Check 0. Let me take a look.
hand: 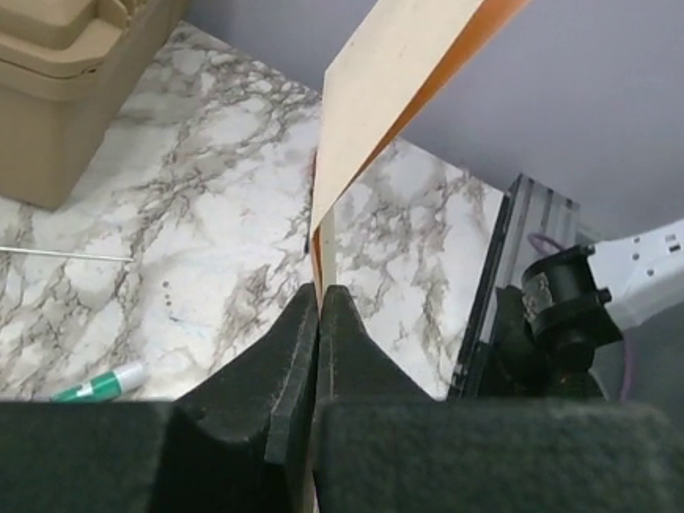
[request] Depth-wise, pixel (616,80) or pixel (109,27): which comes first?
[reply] Pixel (109,27).
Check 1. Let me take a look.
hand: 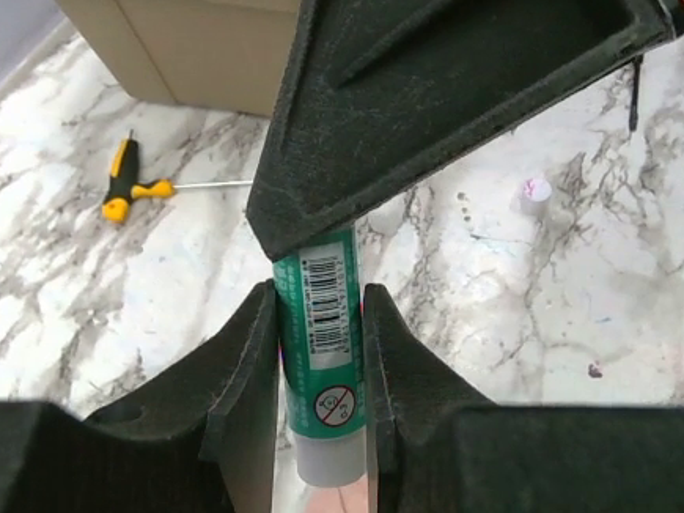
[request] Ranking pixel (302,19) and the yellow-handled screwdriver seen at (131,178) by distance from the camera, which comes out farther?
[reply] The yellow-handled screwdriver seen at (131,178).
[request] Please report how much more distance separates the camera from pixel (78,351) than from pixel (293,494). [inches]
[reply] 14.3in.
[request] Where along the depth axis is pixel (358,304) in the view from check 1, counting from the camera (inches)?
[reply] 5.3in.
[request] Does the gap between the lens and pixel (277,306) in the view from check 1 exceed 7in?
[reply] Nope.
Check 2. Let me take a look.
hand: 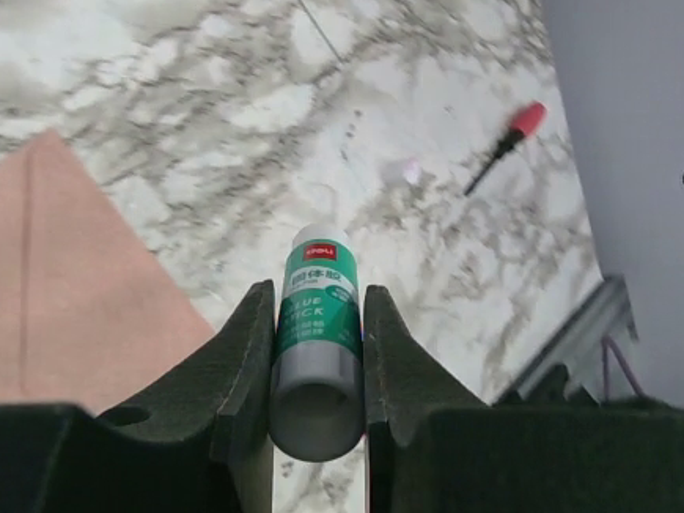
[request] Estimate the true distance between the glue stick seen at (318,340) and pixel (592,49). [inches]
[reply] 28.2in.
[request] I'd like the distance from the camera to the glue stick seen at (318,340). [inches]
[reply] 4.3in.
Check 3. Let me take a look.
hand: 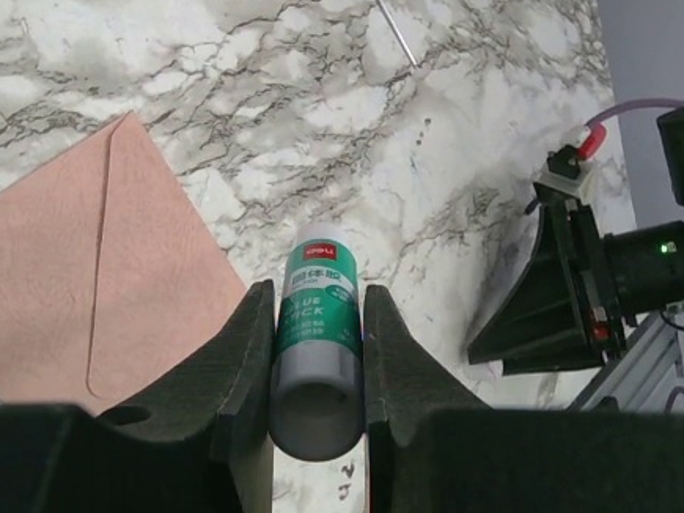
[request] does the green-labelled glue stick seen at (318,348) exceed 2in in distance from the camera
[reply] Yep.
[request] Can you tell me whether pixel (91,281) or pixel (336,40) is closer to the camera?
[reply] Pixel (91,281).
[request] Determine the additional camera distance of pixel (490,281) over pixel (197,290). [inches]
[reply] 7.4in.
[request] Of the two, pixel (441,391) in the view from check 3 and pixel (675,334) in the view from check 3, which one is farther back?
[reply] Pixel (675,334) in the view from check 3.
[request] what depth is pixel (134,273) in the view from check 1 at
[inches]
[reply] 18.8in.
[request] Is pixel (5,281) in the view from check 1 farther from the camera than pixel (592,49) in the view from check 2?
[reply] Nope.
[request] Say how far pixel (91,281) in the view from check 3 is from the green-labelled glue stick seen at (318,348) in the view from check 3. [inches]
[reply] 6.9in.
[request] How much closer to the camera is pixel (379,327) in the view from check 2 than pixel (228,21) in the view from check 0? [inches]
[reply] 28.2in.
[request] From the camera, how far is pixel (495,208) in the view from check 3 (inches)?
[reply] 19.0in.
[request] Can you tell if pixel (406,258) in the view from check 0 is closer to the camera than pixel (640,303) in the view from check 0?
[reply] Nope.
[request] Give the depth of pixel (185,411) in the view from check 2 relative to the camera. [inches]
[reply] 3.0in.
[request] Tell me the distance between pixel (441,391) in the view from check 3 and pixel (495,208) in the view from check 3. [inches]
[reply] 16.4in.
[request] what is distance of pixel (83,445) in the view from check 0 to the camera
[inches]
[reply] 1.3in.
